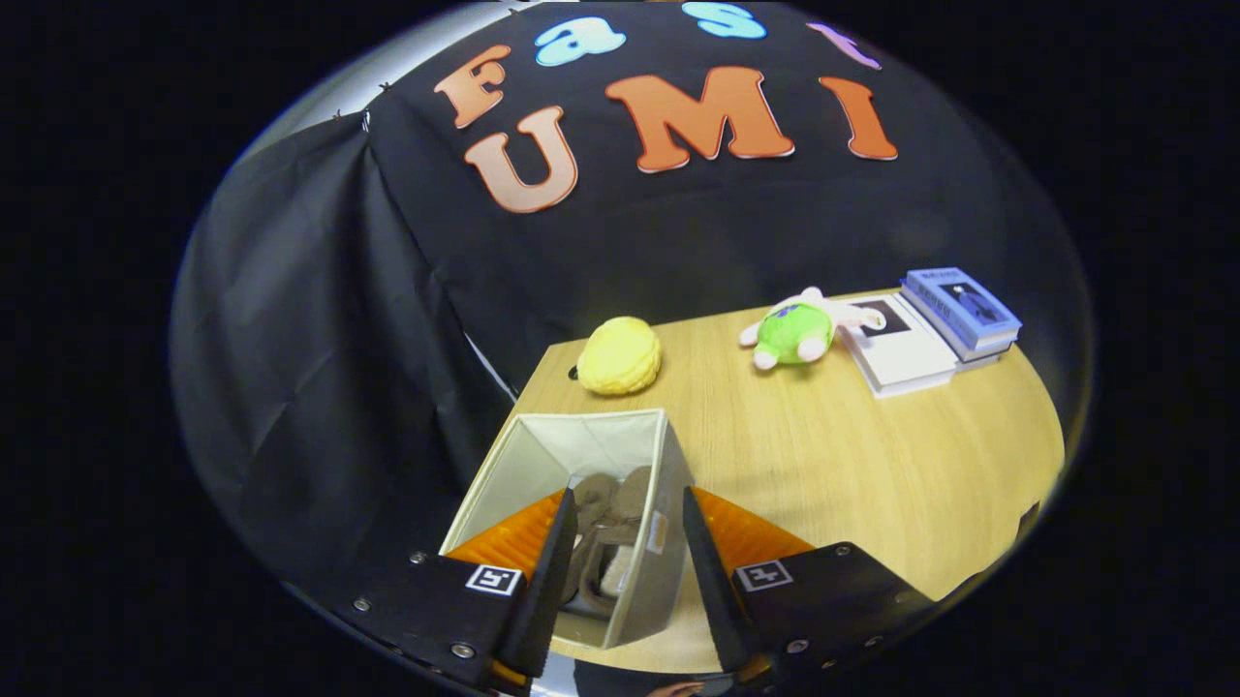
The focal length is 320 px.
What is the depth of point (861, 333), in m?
0.46
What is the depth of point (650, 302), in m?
0.81
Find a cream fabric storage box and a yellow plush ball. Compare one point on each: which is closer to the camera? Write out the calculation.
Cream fabric storage box: pixel (542, 464), depth ~ 37.2 cm
Yellow plush ball: pixel (621, 356), depth ~ 53.4 cm
Comparison: 37.2 < 53.4
Closer to the camera: cream fabric storage box
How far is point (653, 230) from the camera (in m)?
0.68
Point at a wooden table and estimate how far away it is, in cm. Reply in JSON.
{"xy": [852, 464], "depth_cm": 32.1}
